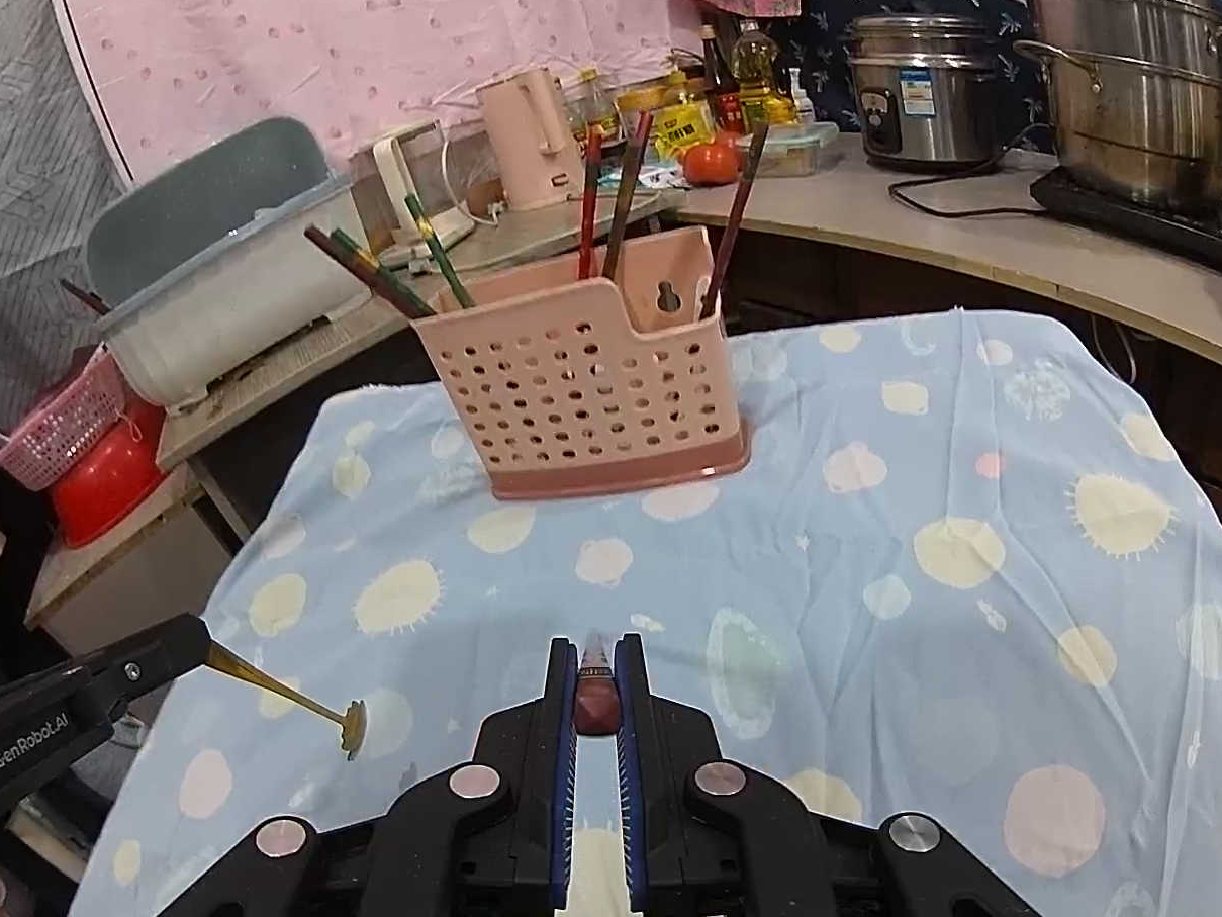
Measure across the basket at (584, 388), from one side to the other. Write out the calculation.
Actual size ≈ 16.0 cm
Opposite edges: (556, 258), (604, 494)
Size in the image = sqrt((604 - 556)^2 + (494 - 258)^2) = 241 px
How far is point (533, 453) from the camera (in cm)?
41.9
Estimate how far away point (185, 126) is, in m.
0.71
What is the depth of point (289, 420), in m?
0.74
